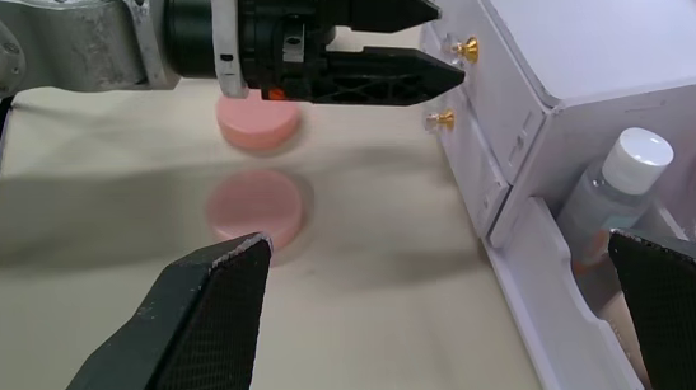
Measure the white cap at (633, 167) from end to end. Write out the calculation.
Physical size ≈ 2.7 cm
Edge pixels: (620, 190), (654, 135)
Size in the image = √((654 − 620)² + (190 − 135)²) = 65 px
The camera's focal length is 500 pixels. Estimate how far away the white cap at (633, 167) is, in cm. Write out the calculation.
Distance from the camera = focal length × physical size ÷ size in the image = 500 × 2.7 ÷ 65 = 20.8 cm
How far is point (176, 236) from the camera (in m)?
0.284
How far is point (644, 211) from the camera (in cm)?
21.9
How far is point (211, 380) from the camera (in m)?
0.070
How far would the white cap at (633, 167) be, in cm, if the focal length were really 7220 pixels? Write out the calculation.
Distance from the camera = focal length × physical size ÷ size in the image = 7220 × 2.7 ÷ 65 = 299.9 cm
